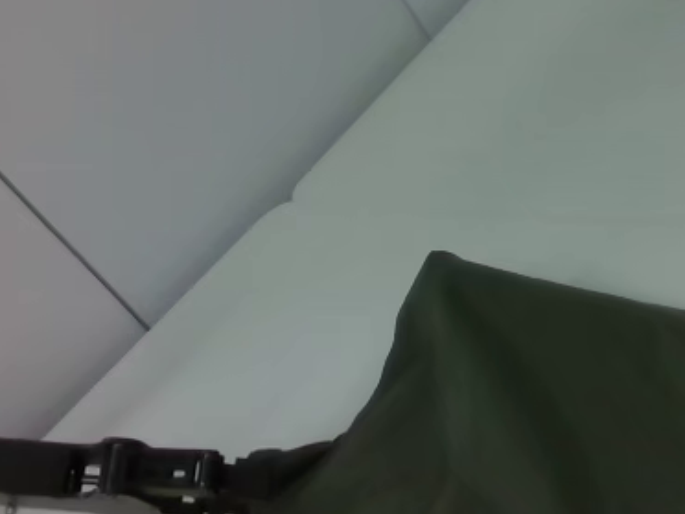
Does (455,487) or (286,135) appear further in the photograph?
(286,135)

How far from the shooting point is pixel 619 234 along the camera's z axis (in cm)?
62.9

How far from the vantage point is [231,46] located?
985 mm

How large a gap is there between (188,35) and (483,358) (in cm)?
47.6

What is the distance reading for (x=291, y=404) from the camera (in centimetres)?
71.6

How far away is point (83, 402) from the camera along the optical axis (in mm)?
924

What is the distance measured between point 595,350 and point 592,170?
0.179 meters

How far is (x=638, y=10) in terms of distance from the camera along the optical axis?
0.838 metres

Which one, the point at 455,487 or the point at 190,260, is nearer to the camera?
the point at 455,487

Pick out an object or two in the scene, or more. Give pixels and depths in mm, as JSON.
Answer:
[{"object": "shirt", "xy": [630, 459], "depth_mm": 490}]

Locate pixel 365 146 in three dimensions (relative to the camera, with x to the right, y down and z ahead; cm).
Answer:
(2.0, -9.7, 97.2)

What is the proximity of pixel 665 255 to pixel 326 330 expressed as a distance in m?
0.258

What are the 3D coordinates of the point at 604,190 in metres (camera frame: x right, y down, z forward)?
(0.161, -0.040, 0.673)

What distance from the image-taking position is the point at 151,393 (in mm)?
857

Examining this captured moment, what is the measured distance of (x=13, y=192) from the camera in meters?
0.904

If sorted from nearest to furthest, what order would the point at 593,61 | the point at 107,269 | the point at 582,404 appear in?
the point at 582,404, the point at 593,61, the point at 107,269

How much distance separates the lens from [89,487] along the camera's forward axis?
55.5 centimetres

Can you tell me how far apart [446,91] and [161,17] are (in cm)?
24.8
